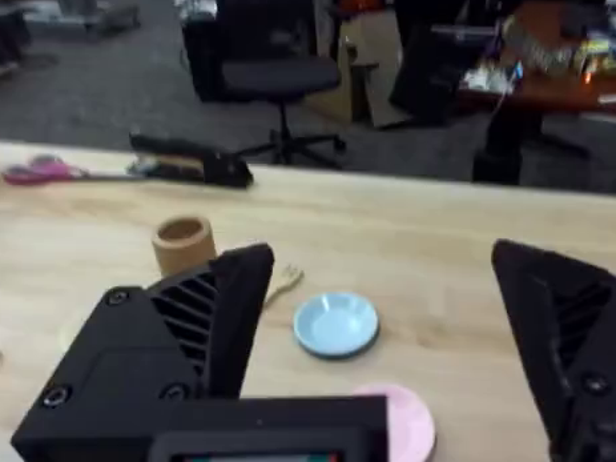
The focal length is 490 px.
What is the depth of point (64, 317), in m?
0.474
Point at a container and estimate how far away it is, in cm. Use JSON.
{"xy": [185, 242], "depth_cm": 48.2}
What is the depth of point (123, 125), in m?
3.032
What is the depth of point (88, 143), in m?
2.816
